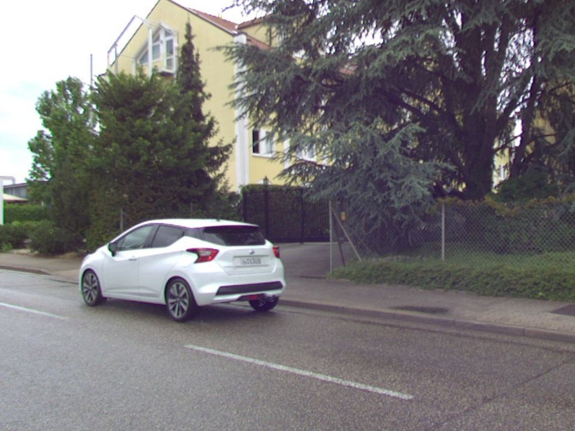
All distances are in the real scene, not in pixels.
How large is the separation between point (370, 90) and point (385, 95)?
6.33ft

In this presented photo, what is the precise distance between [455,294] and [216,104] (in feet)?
88.3

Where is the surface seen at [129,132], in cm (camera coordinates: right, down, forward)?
(-480, -248, 1925)

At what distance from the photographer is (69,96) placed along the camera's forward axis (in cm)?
4781

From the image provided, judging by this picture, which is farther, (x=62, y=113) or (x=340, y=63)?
(x=62, y=113)

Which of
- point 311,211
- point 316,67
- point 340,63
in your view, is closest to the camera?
point 340,63

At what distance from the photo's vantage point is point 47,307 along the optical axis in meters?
10.7

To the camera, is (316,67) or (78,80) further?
(78,80)

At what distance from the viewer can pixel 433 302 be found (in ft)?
33.0

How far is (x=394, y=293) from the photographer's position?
10998mm

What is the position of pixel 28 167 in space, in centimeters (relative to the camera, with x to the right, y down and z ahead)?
(-1884, -349, 4684)

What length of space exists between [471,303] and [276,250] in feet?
11.7

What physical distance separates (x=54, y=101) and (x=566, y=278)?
4543cm

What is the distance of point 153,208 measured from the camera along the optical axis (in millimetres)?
19581

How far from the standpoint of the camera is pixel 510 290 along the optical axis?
9998mm

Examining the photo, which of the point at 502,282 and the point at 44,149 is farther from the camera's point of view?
the point at 44,149

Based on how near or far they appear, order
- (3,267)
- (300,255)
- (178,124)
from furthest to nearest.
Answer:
(178,124), (3,267), (300,255)

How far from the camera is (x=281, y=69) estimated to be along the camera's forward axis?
1502 cm

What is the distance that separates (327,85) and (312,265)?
6.34m

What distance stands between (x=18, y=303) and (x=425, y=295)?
7.11 m

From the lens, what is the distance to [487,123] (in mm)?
15249

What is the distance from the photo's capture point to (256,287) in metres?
7.89

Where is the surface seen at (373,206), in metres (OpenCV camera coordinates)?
(1.80, -0.20, 12.73)
